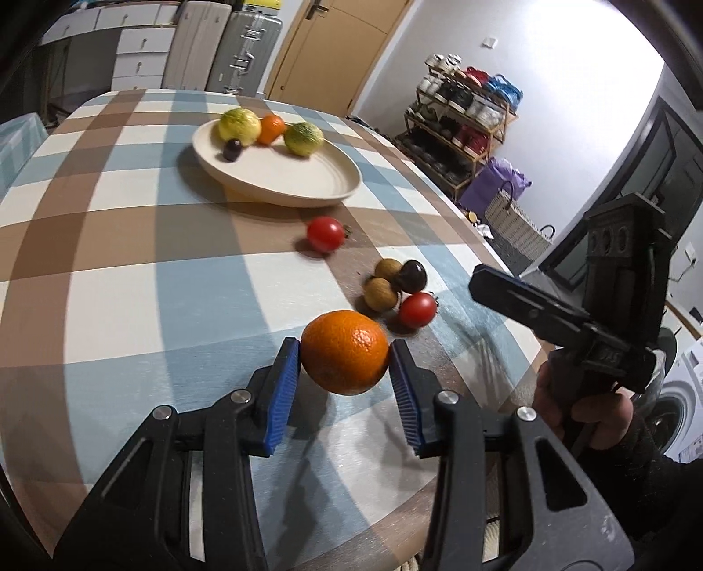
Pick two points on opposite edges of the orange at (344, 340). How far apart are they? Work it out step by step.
Actual size ≈ 4.0 cm
Edge pixels: (344, 310), (344, 395)
Apparent size = 395 - 310 = 85 px
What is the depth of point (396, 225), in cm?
31.8
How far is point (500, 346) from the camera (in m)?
0.25
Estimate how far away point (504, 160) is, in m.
1.29
